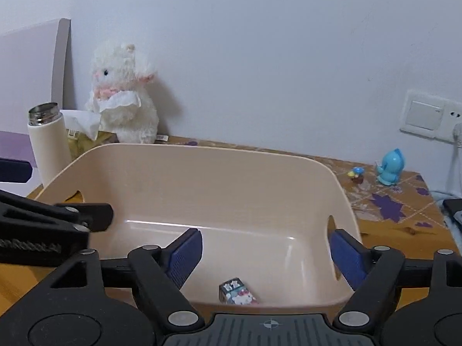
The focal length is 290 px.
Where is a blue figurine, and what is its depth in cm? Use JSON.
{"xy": [389, 167], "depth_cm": 51.8}
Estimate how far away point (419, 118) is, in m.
0.540
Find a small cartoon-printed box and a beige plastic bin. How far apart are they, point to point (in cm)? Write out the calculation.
Small cartoon-printed box: pixel (236, 291), depth: about 28.0 cm
Beige plastic bin: pixel (210, 163), depth: about 34.5 cm
Difference in the image plane: about 13.9 cm
Depth difference = 34.5 - 28.0 = 6.5 cm
Total distance = sqrt(difference in the image plane^2 + depth difference^2) = sqrt(13.9^2 + 6.5^2) = 15.3 cm
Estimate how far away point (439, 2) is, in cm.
42.1
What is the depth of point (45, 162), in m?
0.353
